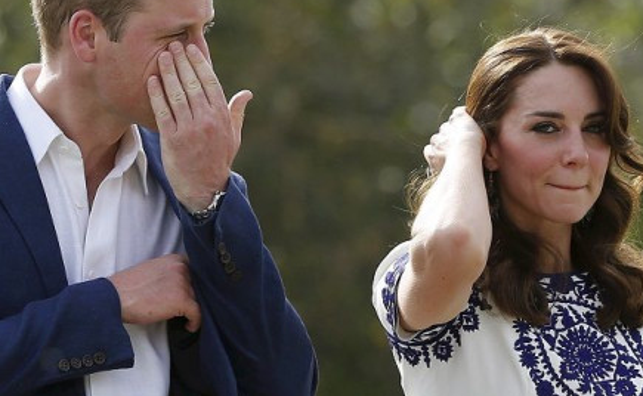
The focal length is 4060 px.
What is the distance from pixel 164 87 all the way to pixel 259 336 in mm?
557

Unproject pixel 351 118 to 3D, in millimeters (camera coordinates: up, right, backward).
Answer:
(605, 226, -31082)

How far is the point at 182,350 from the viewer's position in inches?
323

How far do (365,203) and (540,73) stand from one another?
2242cm

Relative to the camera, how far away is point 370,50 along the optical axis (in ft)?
103

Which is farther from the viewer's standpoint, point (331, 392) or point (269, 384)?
point (331, 392)

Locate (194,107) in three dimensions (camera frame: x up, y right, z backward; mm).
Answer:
(178, -248, -7931)

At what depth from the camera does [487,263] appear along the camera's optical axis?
336 inches

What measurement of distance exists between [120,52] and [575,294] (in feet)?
3.88

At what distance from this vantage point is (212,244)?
799 cm

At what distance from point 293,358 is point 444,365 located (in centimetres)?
31

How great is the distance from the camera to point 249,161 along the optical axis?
2985cm

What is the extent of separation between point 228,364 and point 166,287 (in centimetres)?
21

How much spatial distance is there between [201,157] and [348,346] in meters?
23.7

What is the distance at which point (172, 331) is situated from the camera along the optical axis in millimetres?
8249

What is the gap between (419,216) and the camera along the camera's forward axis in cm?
823

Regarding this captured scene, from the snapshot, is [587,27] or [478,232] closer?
[478,232]

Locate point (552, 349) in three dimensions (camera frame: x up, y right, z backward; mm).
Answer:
(-310, 471, -8296)

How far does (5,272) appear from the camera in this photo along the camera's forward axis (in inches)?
311

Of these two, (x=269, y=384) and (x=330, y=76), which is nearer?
(x=269, y=384)

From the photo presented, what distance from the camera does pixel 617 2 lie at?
3535cm
